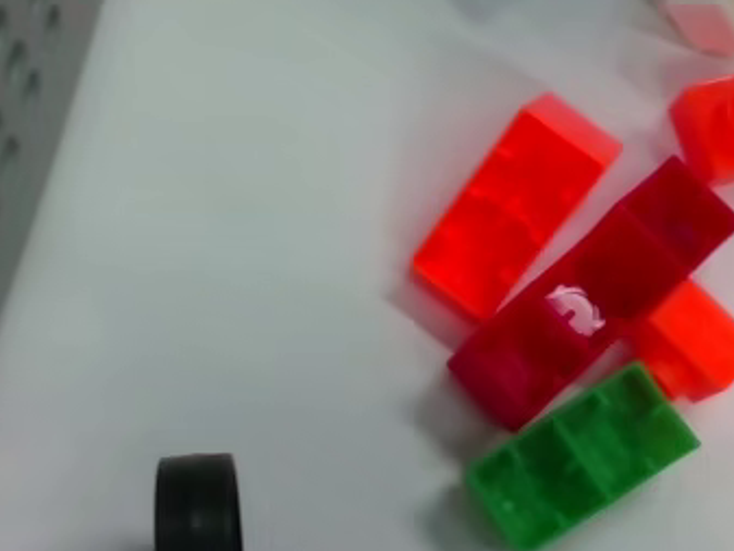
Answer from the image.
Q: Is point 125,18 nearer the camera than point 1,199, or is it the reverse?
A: point 1,199
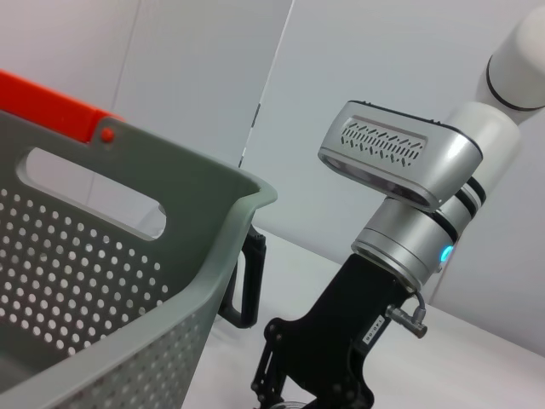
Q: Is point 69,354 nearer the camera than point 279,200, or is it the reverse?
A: point 69,354
